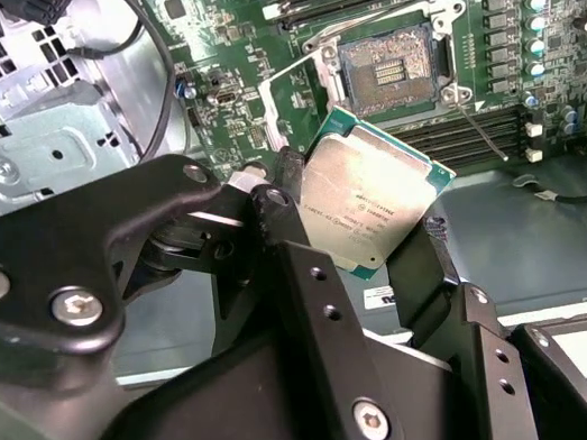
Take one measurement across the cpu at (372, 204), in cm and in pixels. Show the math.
Physical size ≈ 4.2 cm
Opposite edges: (304, 166), (413, 227)
Size in the image = sqrt((413 - 304)^2 + (227 - 166)^2) = 125 px
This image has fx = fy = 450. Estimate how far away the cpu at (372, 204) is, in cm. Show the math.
Depth = focal length * physical size / size in the image = 450 * 4.2 / 125 = 15.1 cm
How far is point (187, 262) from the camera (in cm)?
10.5
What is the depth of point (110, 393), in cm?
6.3
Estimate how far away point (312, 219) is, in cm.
15.0
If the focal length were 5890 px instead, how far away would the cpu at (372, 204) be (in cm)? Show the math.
Depth = focal length * physical size / size in the image = 5890 * 4.2 / 125 = 197.9 cm
